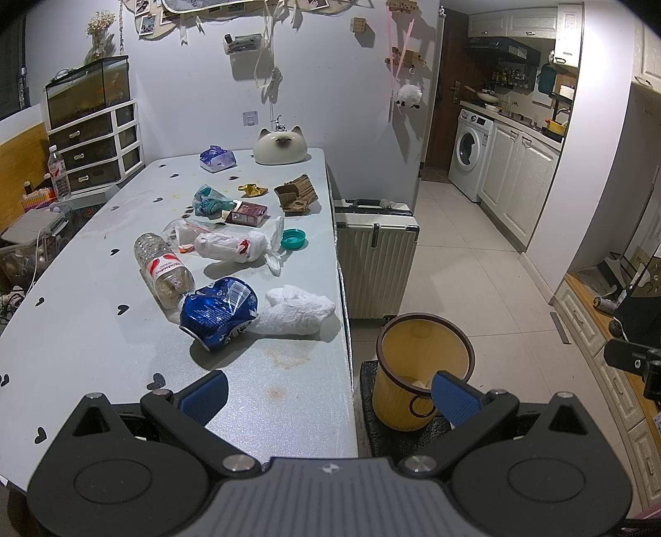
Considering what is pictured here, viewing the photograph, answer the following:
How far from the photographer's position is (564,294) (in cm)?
146.4

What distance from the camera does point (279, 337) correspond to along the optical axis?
1.350ft

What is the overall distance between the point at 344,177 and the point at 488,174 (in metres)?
1.839

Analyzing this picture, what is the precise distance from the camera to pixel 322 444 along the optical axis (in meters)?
0.304

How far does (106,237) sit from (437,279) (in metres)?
1.630

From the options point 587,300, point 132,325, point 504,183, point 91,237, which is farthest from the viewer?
point 504,183

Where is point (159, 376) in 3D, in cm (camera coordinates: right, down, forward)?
(-22.2, 9.7, 35.1)

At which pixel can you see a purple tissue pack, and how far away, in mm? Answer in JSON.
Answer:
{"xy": [217, 159], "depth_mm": 858}

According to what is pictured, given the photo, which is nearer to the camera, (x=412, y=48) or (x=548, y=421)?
(x=548, y=421)

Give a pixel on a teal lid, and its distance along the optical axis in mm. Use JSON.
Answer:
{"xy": [294, 238], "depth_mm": 580}

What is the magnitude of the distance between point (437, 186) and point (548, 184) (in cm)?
140.8

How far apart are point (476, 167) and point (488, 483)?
2.957 meters

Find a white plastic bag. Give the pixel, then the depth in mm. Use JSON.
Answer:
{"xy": [236, 246], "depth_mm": 502}

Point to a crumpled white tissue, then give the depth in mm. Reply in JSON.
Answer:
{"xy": [300, 310], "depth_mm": 403}

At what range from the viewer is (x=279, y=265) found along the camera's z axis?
0.516 meters

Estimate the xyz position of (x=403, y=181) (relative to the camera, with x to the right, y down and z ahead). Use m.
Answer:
(0.307, -0.496, 1.180)

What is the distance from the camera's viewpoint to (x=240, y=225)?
0.627 metres

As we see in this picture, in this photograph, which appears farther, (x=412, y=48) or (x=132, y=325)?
(x=412, y=48)

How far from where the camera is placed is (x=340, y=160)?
1.111 m

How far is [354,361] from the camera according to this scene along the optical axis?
1.290m

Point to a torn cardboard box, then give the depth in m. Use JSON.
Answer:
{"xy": [296, 193], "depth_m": 0.671}

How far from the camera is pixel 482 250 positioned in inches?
77.89

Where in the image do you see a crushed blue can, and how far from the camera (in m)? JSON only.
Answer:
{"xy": [219, 310], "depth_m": 0.371}
